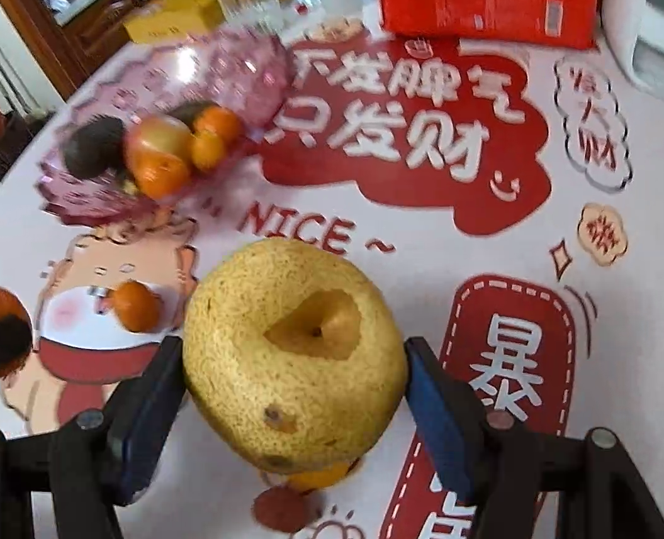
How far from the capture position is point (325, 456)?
0.294ft

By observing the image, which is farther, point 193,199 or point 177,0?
point 177,0

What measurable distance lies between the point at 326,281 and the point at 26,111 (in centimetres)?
168.1

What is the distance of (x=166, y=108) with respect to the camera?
0.389m

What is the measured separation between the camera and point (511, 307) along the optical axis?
242 millimetres

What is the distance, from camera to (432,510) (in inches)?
7.50

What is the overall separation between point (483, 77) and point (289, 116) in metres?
0.217

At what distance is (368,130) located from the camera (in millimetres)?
339

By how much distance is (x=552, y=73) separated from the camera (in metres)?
0.351

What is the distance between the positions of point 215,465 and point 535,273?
0.254m

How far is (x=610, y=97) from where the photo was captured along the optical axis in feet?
1.061

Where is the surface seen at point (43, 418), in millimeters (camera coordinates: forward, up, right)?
(242, -135, -241)

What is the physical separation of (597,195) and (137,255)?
406mm

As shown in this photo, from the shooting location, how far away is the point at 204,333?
0.096m

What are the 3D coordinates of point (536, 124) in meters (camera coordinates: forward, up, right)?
(0.317, 0.135, 0.202)

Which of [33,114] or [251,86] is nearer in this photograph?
[251,86]

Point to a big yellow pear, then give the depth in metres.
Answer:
(296, 352), 0.093 metres
